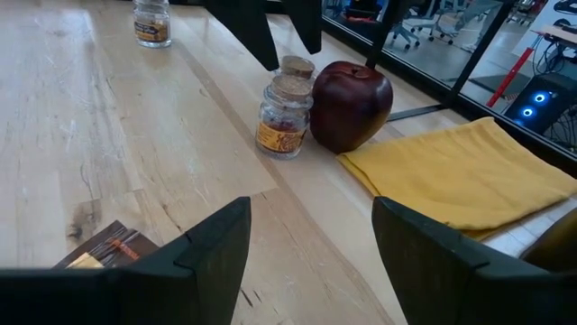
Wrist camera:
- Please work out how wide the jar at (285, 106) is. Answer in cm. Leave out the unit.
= 3.9
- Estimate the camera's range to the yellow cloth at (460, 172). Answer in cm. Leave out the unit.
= 27.5
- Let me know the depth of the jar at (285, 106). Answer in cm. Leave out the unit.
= 21.5
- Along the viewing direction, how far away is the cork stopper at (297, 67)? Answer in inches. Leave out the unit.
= 9.9
